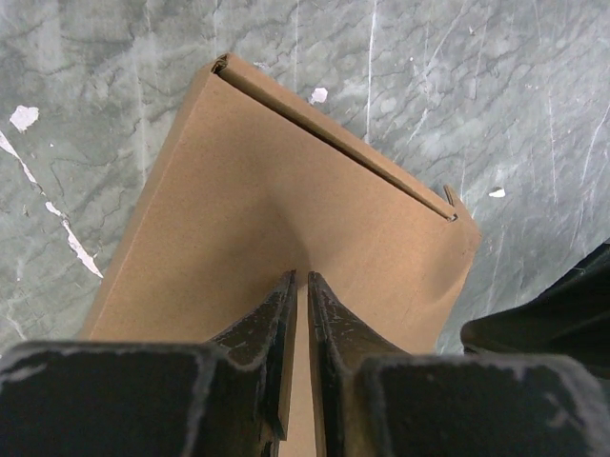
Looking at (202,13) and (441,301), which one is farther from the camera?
(441,301)

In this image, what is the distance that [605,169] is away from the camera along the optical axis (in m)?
0.308

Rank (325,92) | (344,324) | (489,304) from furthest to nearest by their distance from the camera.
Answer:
(489,304)
(325,92)
(344,324)

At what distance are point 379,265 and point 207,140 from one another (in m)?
0.093

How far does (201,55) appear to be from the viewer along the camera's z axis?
14.1 cm

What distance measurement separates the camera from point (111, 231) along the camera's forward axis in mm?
143

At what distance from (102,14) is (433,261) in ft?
0.556

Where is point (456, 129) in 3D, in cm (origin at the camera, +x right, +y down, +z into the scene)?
(8.8, -5.9, 21.4)

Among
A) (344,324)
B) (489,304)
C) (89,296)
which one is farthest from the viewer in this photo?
(489,304)

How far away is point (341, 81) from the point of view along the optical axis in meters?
0.171

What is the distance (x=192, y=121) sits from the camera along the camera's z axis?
122 mm

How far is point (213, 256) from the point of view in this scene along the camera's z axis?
137 mm

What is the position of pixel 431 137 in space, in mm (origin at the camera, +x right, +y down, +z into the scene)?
(71, -52, 207)

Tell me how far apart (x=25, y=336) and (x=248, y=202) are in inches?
3.92

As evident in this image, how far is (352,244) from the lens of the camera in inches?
6.32

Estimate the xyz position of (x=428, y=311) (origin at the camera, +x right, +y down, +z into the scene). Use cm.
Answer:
(6.5, 4.2, 19.3)

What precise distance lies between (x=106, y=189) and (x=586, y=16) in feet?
0.991

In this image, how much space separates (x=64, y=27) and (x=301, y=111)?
82 mm

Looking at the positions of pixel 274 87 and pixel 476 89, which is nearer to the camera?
pixel 274 87

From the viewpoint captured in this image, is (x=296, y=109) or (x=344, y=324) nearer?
(x=344, y=324)

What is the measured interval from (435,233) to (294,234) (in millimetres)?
74

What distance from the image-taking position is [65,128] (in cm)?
12.7

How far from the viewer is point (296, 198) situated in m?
0.145
